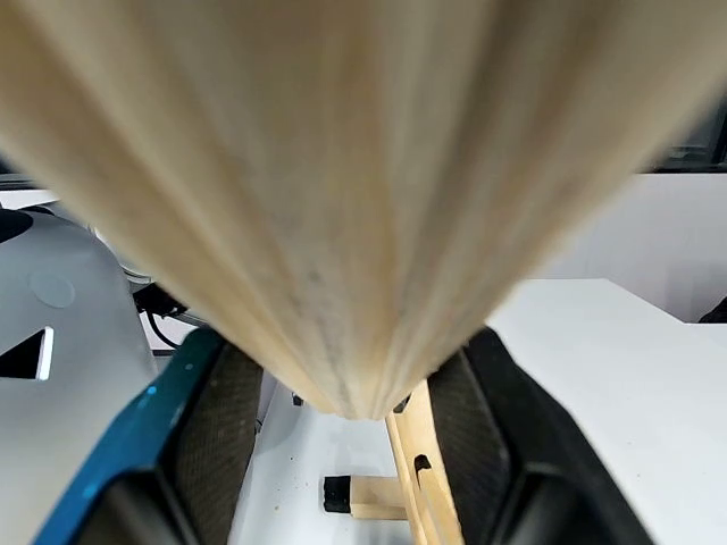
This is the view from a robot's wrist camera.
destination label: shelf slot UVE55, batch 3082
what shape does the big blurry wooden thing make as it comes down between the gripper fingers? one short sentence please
it looks like a wedge that narrows toward the bottom.
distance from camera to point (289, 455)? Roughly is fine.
About 409 millimeters
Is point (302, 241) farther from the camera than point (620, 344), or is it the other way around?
Point (620, 344)
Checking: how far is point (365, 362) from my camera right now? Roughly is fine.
About 71 millimeters
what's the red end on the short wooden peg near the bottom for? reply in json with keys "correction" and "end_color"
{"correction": "the end of the peg isn't red, and the photo doesn't show what it's for", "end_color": "black"}
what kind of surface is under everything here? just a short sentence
it's a plain white surface, like a tabletop.
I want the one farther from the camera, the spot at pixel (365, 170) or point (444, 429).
Point (444, 429)
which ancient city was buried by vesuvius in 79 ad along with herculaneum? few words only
pompeii
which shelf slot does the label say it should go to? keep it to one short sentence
it should go to shelf slot UVE55.
